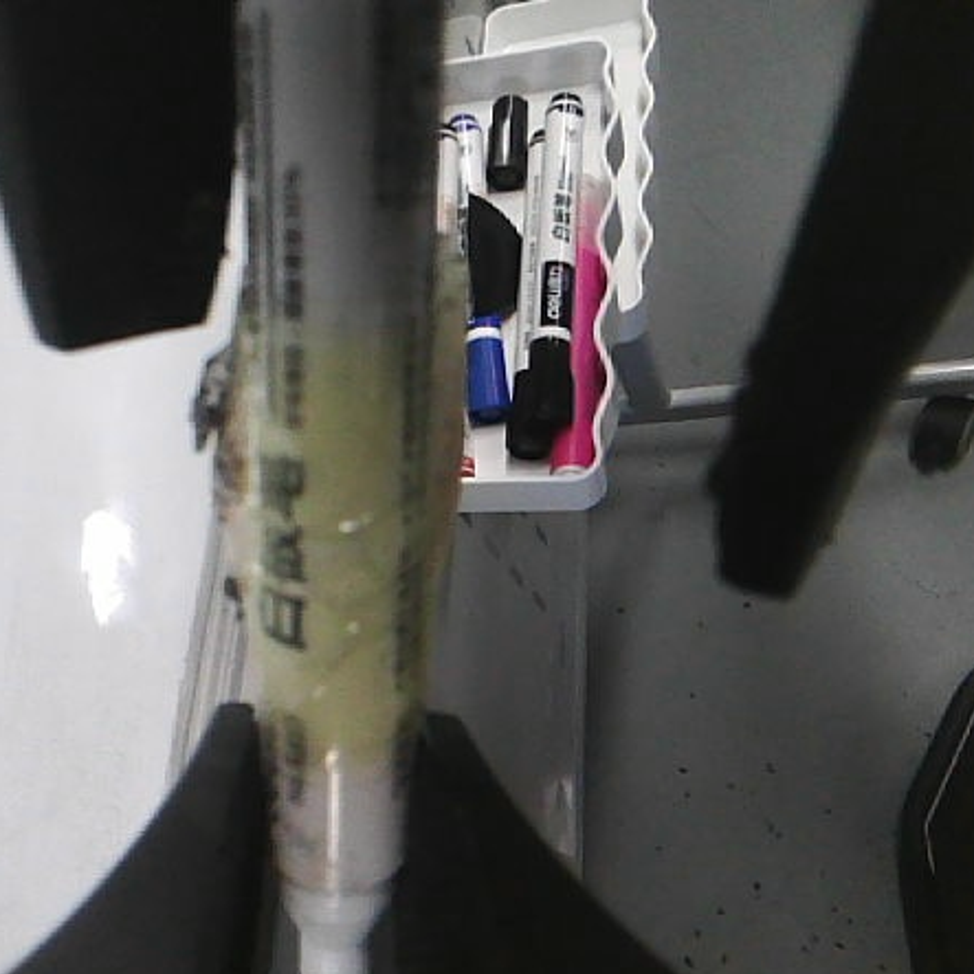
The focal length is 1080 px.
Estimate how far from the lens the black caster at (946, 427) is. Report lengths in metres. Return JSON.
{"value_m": 0.999}

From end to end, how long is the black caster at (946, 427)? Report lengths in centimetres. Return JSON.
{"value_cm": 7.8}

